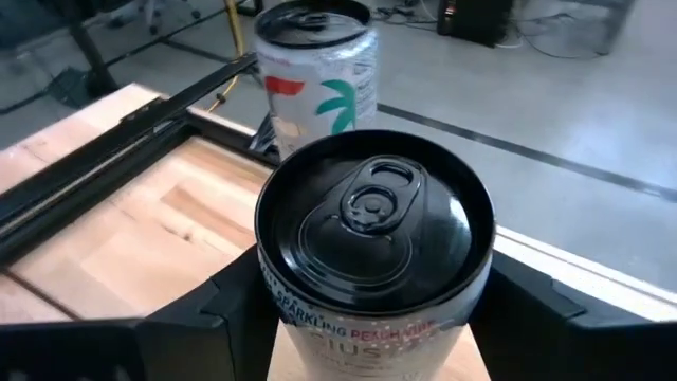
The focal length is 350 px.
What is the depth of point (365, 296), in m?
0.07
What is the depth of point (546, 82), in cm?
205.8
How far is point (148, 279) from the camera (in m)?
0.29
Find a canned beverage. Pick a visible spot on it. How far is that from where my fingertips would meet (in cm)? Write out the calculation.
Where the fingertips would meet: at (379, 248), depth ≈ 10.9 cm
Canned beverage: at (315, 35), depth ≈ 14.8 cm
Ahead = object depth - fingertip depth = 14.8 - 10.9 = 3.9 cm
Right of the fingertips ≈ -2.4 cm
Down from the fingertips ≈ -8.5 cm
Straight-line distance = sqrt(ahead^2 + right^2 + down^2) = sqrt(3.9^2 + (-2.4)^2 + (-8.5)^2) = 9.7 cm
